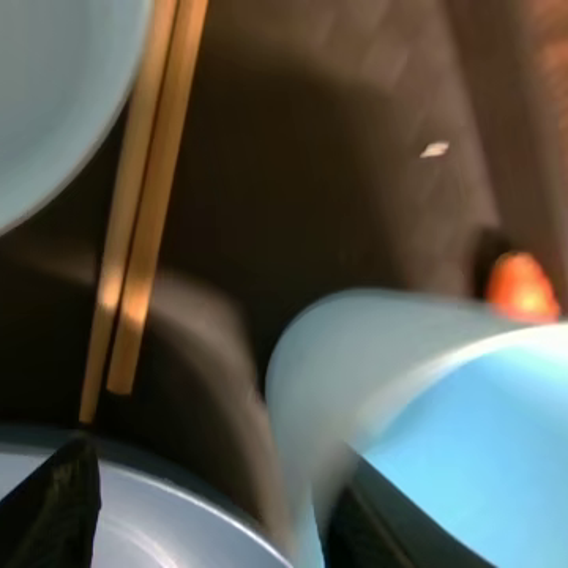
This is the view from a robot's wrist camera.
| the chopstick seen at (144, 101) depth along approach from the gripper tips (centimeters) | 7.5 |
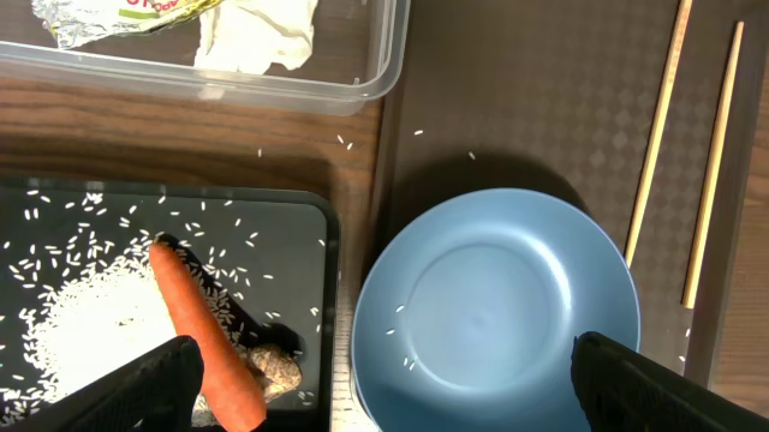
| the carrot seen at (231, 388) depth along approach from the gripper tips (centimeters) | 9.9 |
